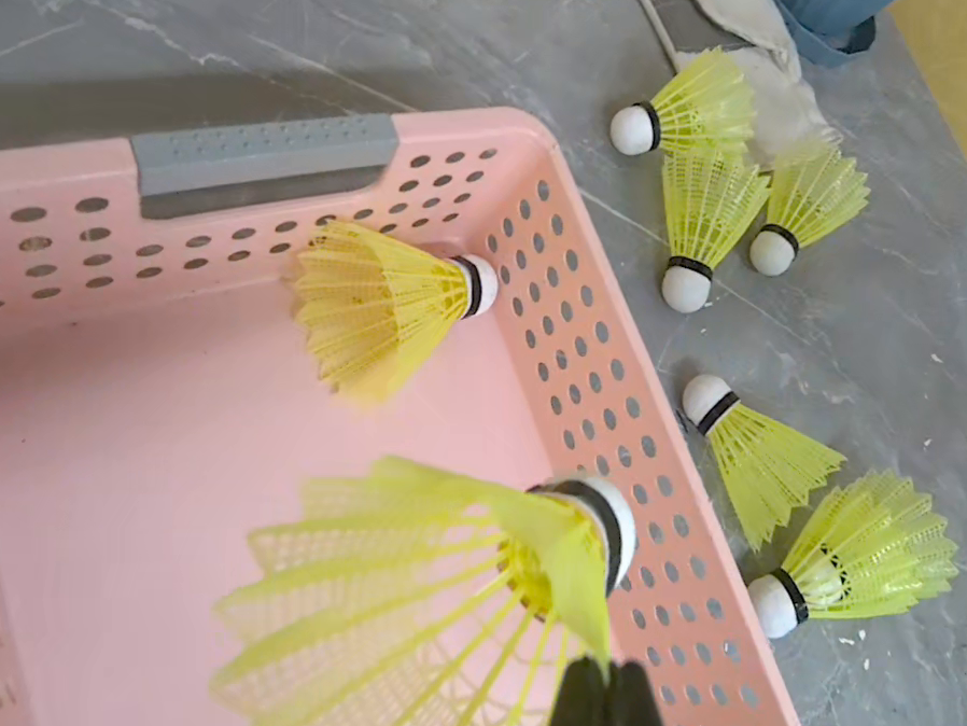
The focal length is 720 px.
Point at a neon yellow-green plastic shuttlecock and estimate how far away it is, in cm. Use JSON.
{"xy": [388, 297], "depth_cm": 27.2}
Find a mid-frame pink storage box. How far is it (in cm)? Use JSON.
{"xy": [94, 405], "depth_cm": 24.4}
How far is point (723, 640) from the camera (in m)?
0.27
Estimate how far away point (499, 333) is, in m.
0.34
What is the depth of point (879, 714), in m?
0.37
